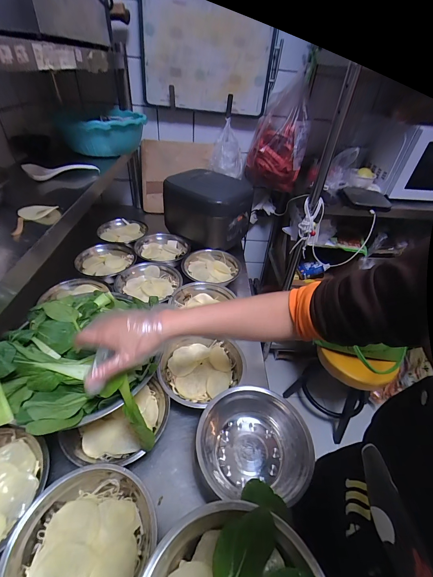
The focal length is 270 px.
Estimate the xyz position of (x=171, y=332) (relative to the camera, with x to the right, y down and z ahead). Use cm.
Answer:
(-6.5, 6.4, 39.0)

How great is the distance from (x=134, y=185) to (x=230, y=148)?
0.498 meters

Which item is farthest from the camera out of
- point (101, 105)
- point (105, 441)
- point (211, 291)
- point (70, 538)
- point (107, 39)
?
point (101, 105)

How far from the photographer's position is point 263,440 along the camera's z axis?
50.5cm

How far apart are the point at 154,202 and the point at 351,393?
4.217 feet

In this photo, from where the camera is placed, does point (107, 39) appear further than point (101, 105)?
No

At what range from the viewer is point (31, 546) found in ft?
1.242

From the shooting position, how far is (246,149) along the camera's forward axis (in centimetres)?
117.9

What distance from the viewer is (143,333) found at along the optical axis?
372 millimetres

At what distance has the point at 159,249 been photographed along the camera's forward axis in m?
0.952

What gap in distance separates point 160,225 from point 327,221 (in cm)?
76.5

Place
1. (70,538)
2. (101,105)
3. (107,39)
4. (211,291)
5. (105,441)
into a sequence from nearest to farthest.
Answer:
1. (70,538)
2. (105,441)
3. (211,291)
4. (107,39)
5. (101,105)

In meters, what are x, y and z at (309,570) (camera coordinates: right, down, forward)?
(0.095, 0.287, 0.272)

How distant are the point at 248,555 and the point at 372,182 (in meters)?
1.180

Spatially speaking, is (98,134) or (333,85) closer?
(98,134)

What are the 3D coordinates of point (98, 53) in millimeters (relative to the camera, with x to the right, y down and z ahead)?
(-319, -637, 725)

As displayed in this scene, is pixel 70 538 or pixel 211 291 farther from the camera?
pixel 211 291

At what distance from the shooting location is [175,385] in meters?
0.568

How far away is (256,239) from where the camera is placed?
4.820 feet

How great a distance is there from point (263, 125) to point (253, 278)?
0.786 metres

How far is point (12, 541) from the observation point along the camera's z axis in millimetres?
360

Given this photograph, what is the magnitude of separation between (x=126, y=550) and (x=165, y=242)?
83.7 centimetres

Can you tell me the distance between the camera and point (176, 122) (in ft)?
3.594
